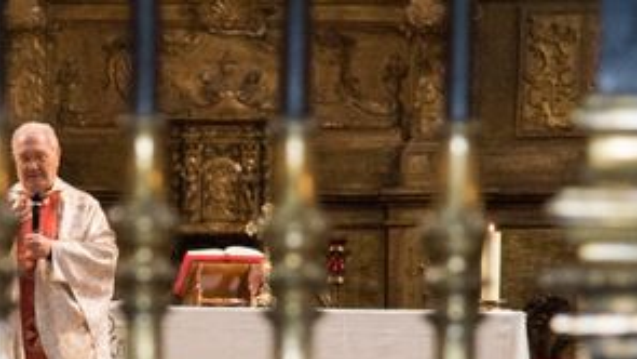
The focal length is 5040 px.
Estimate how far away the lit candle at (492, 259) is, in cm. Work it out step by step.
Edge pixels: (491, 222), (491, 306)
Actual span ≈ 29.3 cm
Span in the image = 306 − 222 = 84 px
Distance from the camera = focal length × actual span / span in the image = 5040 × 29.3 / 84 = 1758.0 cm
